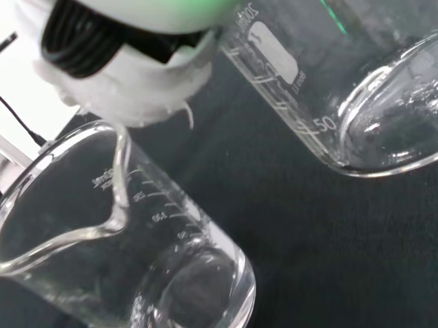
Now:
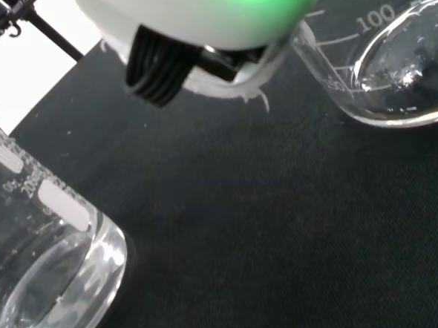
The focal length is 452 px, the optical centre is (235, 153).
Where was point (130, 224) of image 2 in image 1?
[243, 246]
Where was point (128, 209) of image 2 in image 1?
[236, 232]
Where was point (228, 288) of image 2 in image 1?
[355, 307]
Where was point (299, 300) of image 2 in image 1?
[417, 321]
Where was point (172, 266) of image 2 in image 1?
[298, 286]
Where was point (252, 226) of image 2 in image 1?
[364, 261]
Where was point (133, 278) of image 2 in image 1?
[263, 293]
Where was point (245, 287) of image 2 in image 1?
[370, 308]
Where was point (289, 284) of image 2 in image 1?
[407, 309]
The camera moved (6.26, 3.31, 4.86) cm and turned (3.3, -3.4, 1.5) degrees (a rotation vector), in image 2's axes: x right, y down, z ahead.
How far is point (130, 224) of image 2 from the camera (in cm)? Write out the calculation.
Same point in image 1: (243, 246)
Lens distortion: small
Corrected for the turn = (243, 246) rotated by (-3.3, 3.4, -1.5) degrees = (273, 273)
Disparity in x = 273 - 130 = 143 px
Pixels from centre = 273 - 235 = 38 px
Depth = (focal length * move right - pixels from centre * move ahead) / disparity = (452 * 6.26 - 38 * 4.86) / 143 = (2829.52 - 184.68) / 143 = 2644.84 / 143 = 18.5 cm
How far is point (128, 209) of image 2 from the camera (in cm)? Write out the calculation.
Same point in image 1: (236, 232)
Lens distortion: small
Corrected for the turn = (236, 232) rotated by (-3.3, 3.4, -1.5) degrees = (265, 259)
Disparity in x = 265 - 128 = 137 px
Pixels from centre = 265 - 235 = 30 px
Depth = (focal length * move right - pixels from centre * move ahead) / disparity = (452 * 6.26 - 30 * 4.86) / 137 = (2829.52 - 145.8) / 137 = 2683.72 / 137 = 19.6 cm
